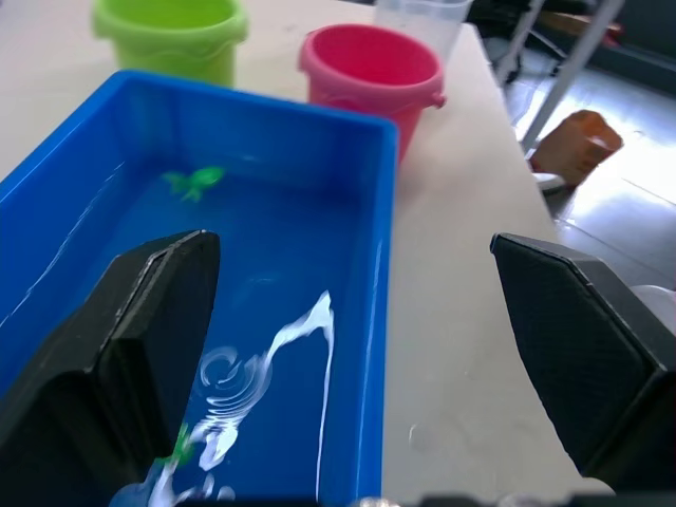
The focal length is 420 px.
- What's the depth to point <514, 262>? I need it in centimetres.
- That's 9.1 centimetres.
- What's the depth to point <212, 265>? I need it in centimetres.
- That's 9.4 centimetres.
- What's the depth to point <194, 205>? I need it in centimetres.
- That's 30.0 centimetres.
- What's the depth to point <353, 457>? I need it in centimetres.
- That's 14.8 centimetres.
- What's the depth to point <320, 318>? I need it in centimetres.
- That's 25.2 centimetres.
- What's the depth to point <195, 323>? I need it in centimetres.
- That's 8.0 centimetres.
